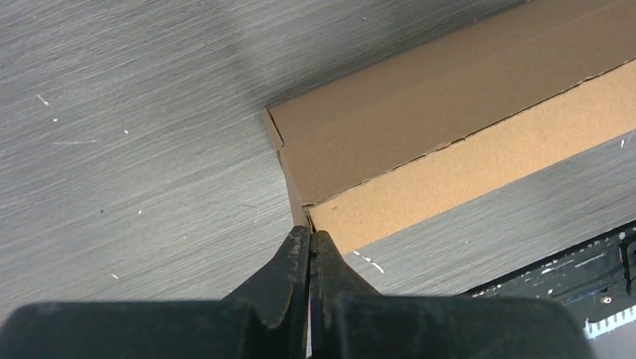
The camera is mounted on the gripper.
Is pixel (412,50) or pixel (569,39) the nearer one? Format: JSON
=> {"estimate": "pixel (569,39)"}
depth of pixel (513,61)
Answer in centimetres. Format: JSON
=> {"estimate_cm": 20.9}
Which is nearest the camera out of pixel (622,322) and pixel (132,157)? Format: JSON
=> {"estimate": "pixel (132,157)"}
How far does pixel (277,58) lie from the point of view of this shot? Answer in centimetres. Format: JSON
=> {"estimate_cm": 34.5}
